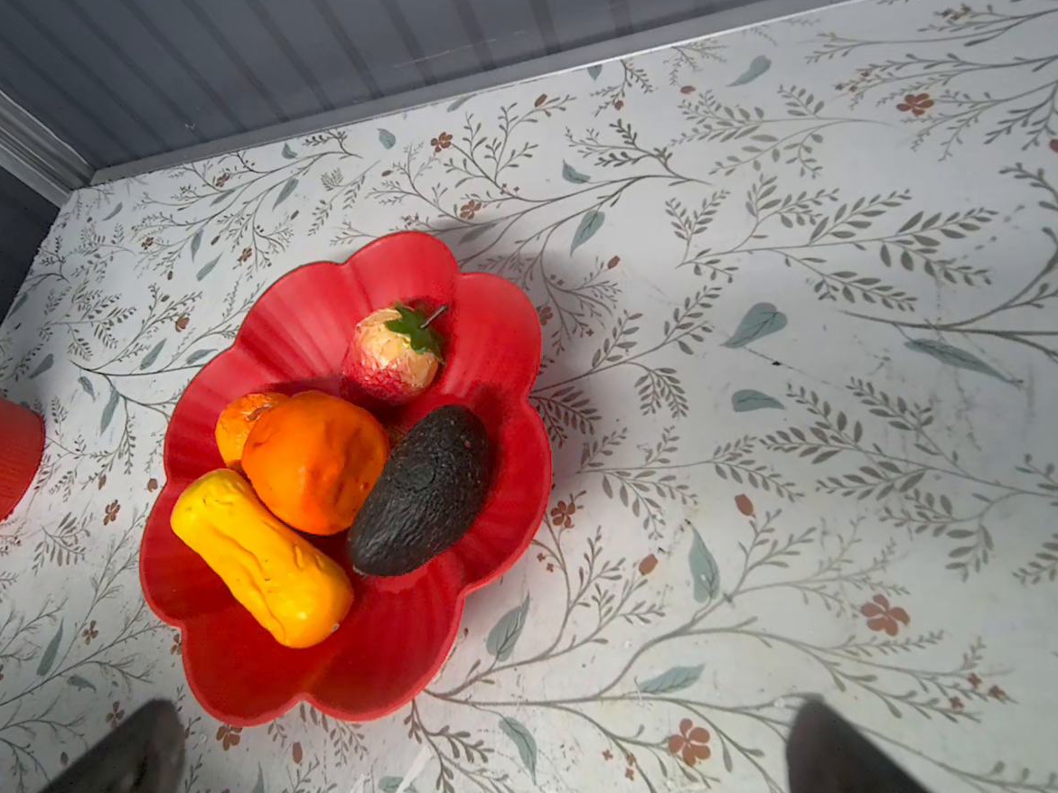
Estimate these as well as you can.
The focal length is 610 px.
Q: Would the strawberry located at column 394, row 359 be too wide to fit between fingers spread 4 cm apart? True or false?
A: True.
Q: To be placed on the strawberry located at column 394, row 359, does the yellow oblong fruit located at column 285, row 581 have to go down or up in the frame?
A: Up.
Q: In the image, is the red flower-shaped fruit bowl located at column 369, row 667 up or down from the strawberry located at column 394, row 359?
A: Down.
